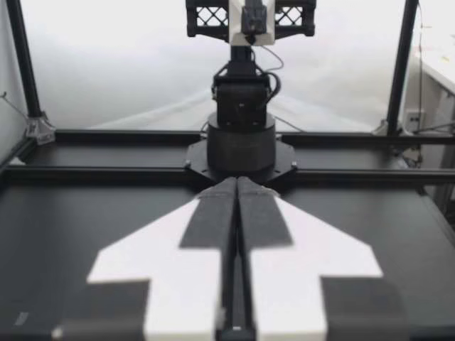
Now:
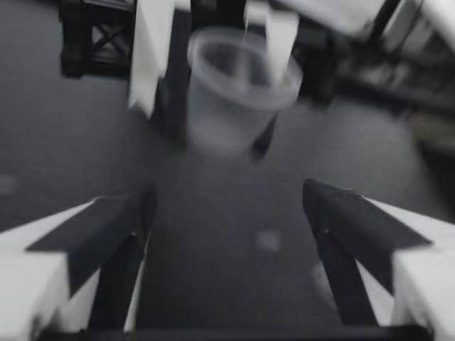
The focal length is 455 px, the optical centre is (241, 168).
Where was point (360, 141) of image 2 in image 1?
[395, 219]
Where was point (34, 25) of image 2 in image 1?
[137, 204]
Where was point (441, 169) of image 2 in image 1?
out of view
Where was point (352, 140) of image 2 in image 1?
[389, 220]
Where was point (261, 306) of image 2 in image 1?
out of view
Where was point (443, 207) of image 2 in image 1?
out of view
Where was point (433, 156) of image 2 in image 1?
out of view
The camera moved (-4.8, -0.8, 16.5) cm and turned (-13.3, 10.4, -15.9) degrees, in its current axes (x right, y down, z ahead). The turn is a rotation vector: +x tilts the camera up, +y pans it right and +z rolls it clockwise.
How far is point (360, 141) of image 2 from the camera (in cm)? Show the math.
Match in image 1: (395, 219)
Lens distortion: small
Corrected for the turn = (395, 219) rotated by (13.3, -10.4, 15.9) degrees = (303, 141)
Shift in x = 303 - 360 = -57 px
Pixels from centre = 303 - 241 = 62 px
Depth = (focal length * move right - pixels from centre * move ahead) / shift = (455 * (-4.8) - 62 * 16.5) / (-57) = (-2184 - 1023) / (-57) = -3207 / (-57) = 56.3 cm
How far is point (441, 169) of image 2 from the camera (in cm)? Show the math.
Match in image 1: out of view, so can't triangulate
Estimated depth: about 57.1 cm
